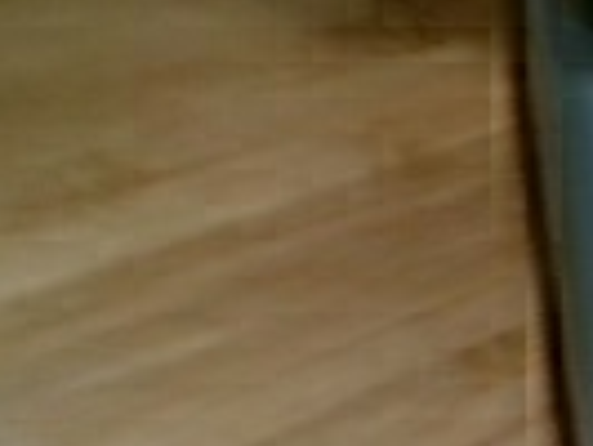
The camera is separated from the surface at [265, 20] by 19.3cm.
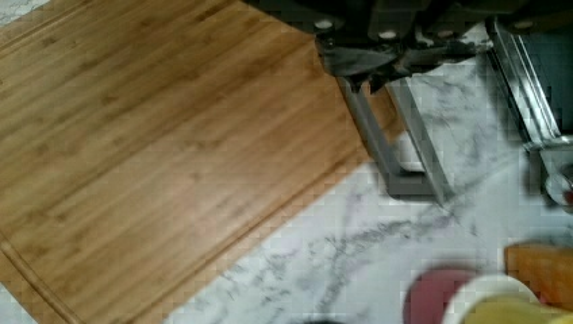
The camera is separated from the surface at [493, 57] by 47.8cm.
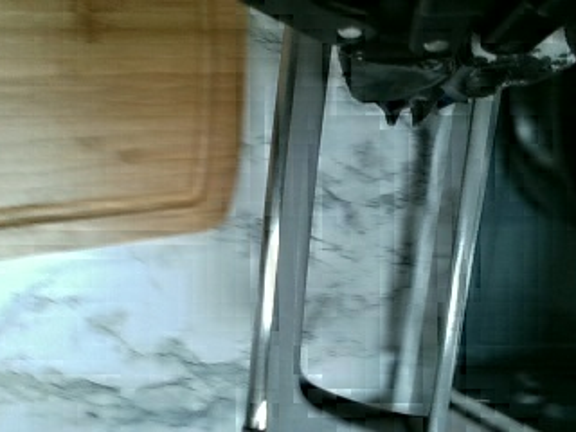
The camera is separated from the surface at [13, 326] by 28.5cm.
